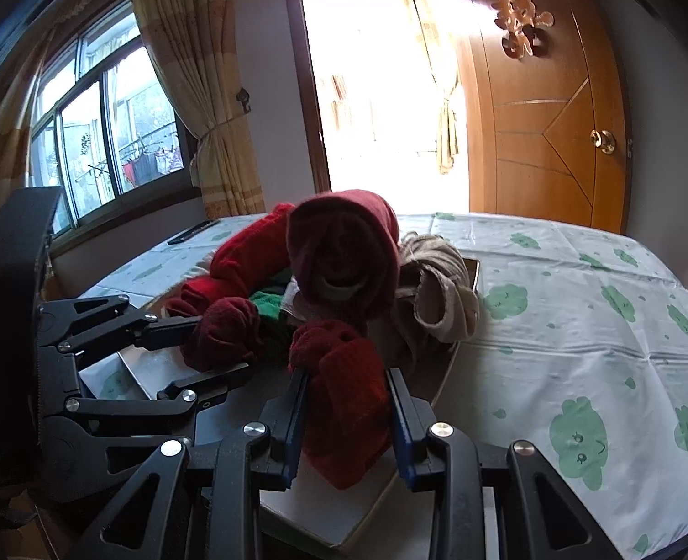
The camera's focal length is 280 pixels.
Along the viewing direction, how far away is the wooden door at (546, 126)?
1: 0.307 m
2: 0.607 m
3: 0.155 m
2
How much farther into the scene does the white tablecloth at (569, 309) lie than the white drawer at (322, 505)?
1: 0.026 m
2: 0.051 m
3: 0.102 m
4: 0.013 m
3
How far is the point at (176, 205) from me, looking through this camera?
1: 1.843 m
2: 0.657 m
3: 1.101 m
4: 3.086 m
3
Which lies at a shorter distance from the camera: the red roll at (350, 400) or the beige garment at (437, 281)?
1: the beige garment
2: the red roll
2
